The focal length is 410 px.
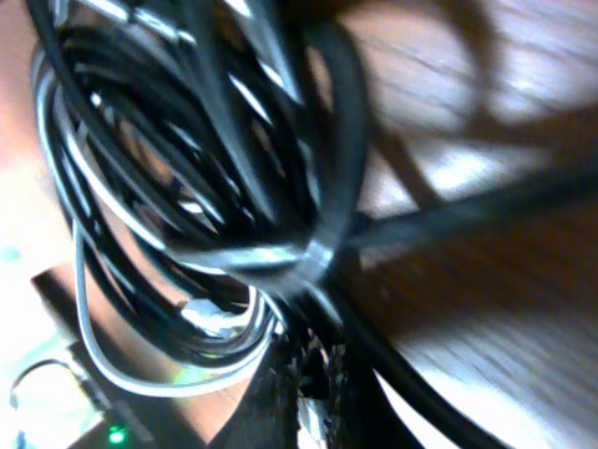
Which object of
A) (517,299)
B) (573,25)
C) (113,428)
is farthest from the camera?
(113,428)

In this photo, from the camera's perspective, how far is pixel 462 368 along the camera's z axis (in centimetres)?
8.0

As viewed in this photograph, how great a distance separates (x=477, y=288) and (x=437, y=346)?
0.062ft

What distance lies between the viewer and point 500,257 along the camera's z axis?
64mm

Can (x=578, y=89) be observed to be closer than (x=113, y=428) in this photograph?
Yes

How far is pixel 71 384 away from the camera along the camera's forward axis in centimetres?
35.5

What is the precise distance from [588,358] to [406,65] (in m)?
0.053

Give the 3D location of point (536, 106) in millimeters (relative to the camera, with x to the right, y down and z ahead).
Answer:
(30, -15, 51)

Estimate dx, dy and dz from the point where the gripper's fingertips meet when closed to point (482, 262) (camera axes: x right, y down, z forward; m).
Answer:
(0.029, -0.028, -0.028)

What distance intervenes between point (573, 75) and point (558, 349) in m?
0.042

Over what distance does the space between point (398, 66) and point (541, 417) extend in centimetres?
6.6

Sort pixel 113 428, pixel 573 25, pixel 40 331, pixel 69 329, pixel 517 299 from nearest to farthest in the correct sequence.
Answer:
pixel 573 25 → pixel 517 299 → pixel 113 428 → pixel 69 329 → pixel 40 331

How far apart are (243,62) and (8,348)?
102.0 cm

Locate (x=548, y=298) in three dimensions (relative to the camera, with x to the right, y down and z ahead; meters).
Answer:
(0.038, 0.011, 0.061)

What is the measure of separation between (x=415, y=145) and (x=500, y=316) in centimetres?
3.3

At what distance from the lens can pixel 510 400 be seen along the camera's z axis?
75mm

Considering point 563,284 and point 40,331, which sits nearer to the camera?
point 563,284

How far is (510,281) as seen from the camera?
6.4cm

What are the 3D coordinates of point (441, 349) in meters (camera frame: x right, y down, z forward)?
(0.029, 0.026, 0.082)

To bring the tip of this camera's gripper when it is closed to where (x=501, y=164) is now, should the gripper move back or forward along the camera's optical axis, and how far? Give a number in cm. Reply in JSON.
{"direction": "back", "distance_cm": 3.8}

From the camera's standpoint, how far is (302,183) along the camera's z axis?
0.086 metres

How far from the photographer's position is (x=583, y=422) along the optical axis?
0.217 feet

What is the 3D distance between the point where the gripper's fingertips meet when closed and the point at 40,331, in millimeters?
1010

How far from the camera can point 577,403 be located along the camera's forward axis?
65mm

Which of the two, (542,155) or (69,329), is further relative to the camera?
(69,329)

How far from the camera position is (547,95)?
4.9cm

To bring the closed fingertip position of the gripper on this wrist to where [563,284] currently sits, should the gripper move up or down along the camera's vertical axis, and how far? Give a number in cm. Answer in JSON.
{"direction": "up", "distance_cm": 2.6}
